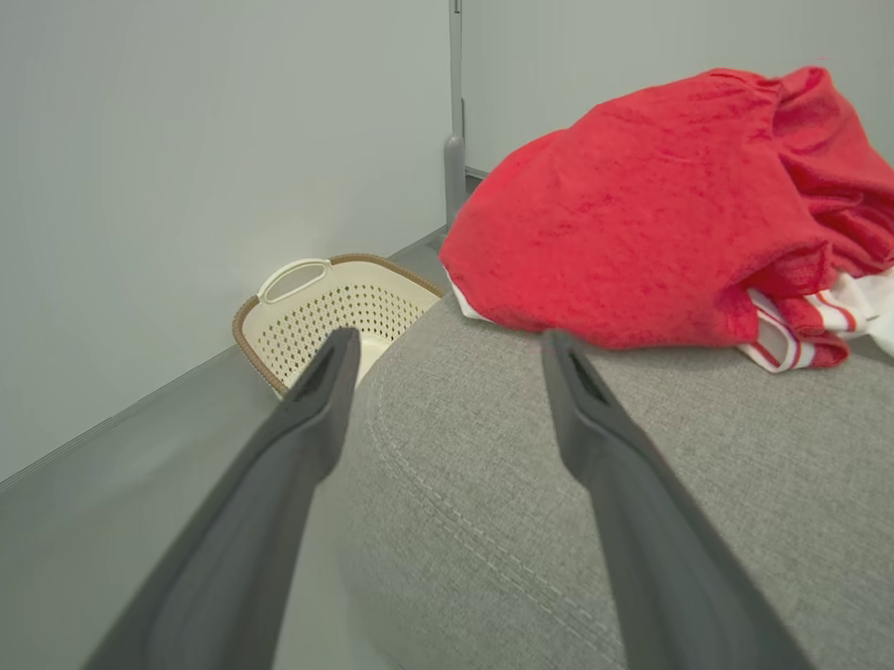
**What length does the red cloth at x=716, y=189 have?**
22.4 centimeters

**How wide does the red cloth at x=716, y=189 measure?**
14.4 centimeters

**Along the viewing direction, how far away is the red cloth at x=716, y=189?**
20.7 centimeters

